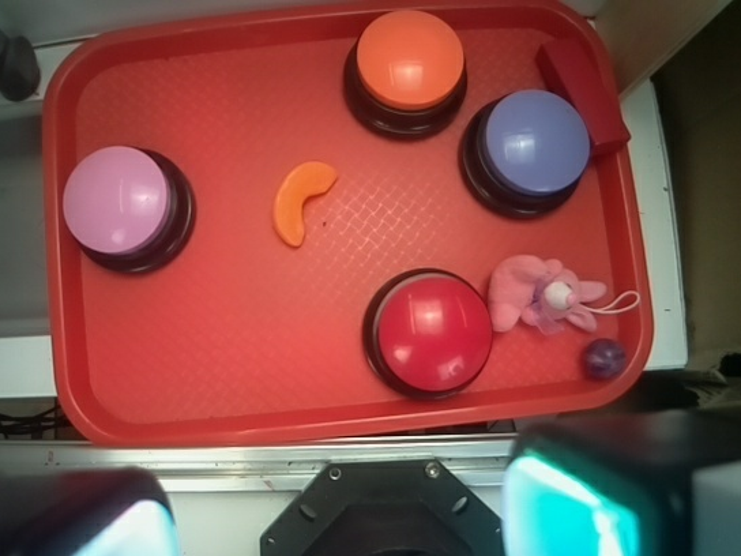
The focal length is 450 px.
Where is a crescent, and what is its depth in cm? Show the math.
Location: (303, 199)
Edges: (279, 236), (319, 163)
Apparent size = sqrt((319 - 279)^2 + (236 - 163)^2) = 83 px
True size ≈ 5.9 cm
Depth = focal length * true size / apparent size = 450 * 5.9 / 83 = 32.0 cm
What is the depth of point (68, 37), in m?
0.323
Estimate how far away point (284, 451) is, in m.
0.301
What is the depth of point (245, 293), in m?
0.311
